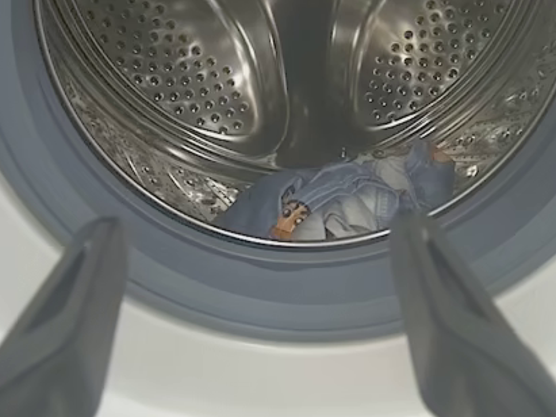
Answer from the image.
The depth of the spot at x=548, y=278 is 14.1 inches.
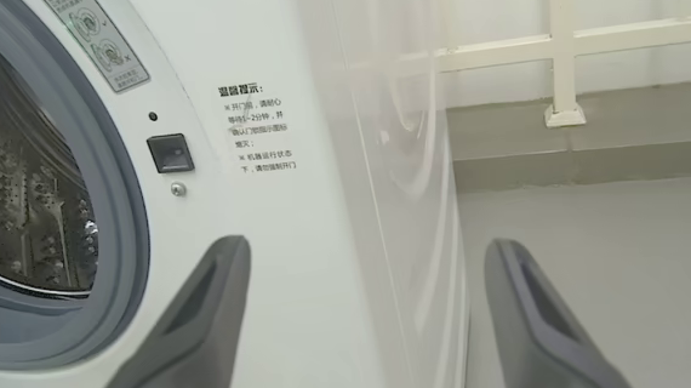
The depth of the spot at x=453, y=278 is 25.8 inches.
